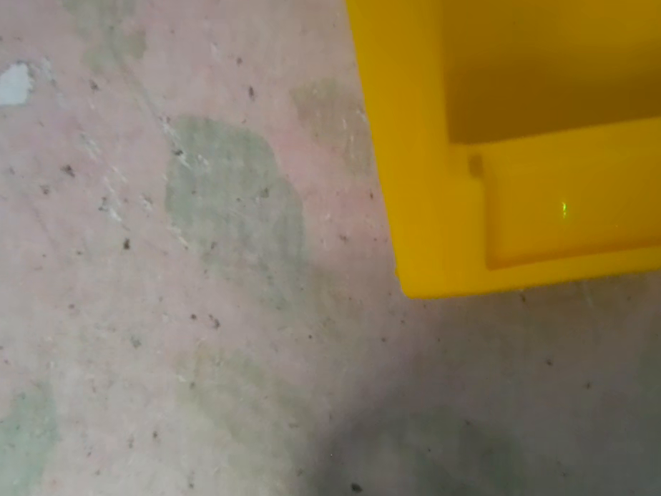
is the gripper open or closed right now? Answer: you can't tell, since no gripper fingers are visible in this photo.
Estimate how far from the lens the spot at (8, 304) is. No need to be exact. Answer: 137 millimetres.
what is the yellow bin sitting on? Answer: it's on a pinkish surface with faded green patches and dark specks.
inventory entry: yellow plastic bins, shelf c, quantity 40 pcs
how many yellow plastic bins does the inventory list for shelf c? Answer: the inventory lists 40 pcs.
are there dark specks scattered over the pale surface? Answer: yes, lots of them
